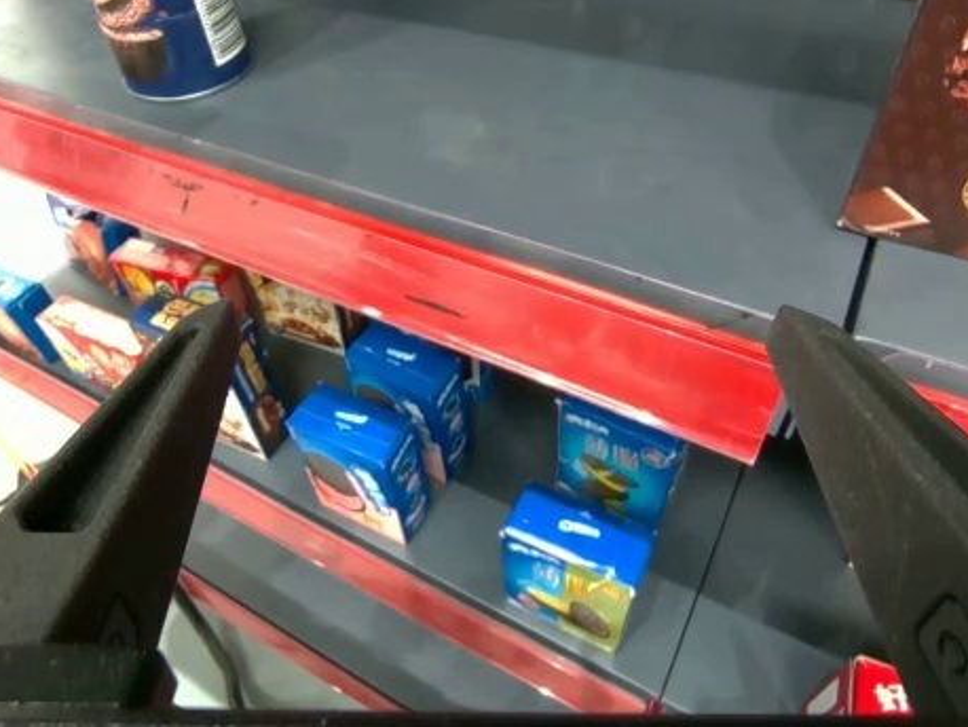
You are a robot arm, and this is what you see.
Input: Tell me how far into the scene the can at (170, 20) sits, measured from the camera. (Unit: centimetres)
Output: 32.0
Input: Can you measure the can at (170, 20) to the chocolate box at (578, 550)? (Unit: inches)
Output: 16.0
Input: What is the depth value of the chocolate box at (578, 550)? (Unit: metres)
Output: 0.487
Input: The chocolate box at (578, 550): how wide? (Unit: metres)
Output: 0.101
